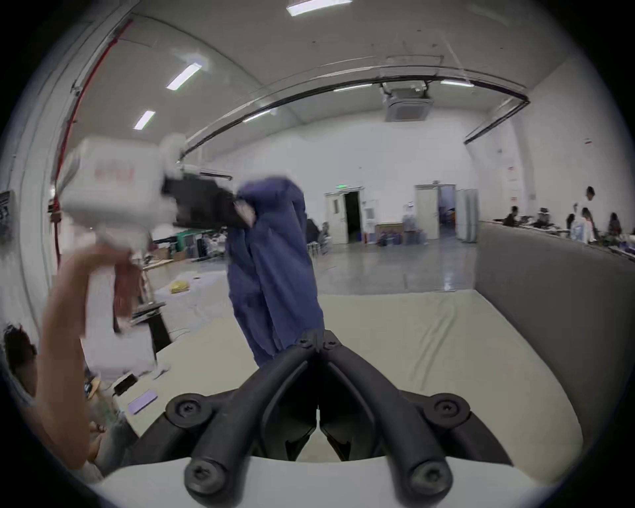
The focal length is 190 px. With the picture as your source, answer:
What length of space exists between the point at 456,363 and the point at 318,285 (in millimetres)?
2726

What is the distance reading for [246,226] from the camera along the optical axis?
0.244m

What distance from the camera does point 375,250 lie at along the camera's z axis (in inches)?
227.18

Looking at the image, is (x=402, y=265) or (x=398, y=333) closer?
(x=398, y=333)

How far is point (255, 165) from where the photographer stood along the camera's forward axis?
7.887m

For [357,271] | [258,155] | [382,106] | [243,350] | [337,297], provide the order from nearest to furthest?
[243,350], [337,297], [357,271], [382,106], [258,155]

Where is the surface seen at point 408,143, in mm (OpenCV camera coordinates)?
(3506, -4288, 5880)

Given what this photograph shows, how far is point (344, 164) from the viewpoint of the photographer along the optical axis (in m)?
6.835

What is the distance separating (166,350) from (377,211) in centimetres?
722.1

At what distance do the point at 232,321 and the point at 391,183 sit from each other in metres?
7.049

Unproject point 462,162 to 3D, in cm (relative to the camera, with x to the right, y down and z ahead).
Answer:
(567.8, -359.0, 532.9)

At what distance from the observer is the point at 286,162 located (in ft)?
24.459

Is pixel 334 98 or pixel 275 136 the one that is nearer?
pixel 334 98

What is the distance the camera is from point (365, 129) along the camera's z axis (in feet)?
20.415

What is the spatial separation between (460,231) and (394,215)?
2650mm

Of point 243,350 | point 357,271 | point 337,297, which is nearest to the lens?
point 243,350

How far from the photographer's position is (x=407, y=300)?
1203mm

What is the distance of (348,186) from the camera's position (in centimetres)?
697.5

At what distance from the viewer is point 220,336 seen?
3.265 feet

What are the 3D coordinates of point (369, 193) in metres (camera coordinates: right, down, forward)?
(2.010, -2.345, 6.802)

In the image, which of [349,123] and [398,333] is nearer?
[398,333]

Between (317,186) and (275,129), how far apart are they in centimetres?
324.7

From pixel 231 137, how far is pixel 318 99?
413.6 centimetres
